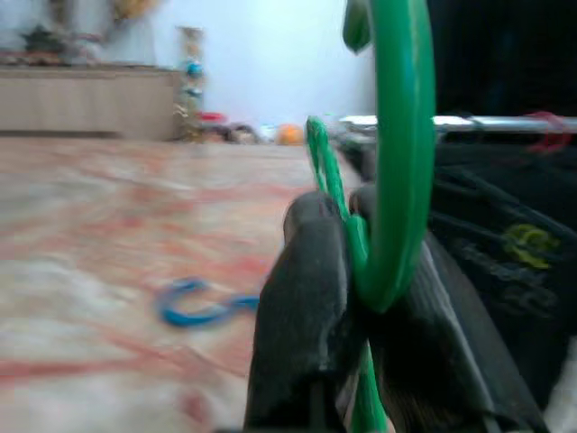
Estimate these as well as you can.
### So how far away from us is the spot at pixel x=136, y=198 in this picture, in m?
0.48 meters.

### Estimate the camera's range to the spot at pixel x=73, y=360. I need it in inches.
8 inches.

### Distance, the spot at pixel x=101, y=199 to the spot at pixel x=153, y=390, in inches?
14 inches.

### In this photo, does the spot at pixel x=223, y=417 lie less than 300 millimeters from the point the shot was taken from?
Yes.

